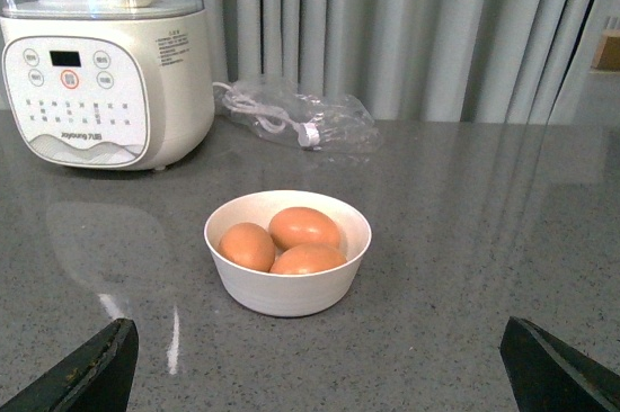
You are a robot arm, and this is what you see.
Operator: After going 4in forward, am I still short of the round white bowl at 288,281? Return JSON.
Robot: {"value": true}
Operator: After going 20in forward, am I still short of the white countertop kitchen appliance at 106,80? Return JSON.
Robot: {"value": false}
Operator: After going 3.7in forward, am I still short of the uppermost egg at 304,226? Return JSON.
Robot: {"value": true}
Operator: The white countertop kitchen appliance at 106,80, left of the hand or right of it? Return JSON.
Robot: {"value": "left"}
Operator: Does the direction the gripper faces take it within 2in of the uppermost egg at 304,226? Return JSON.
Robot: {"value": false}
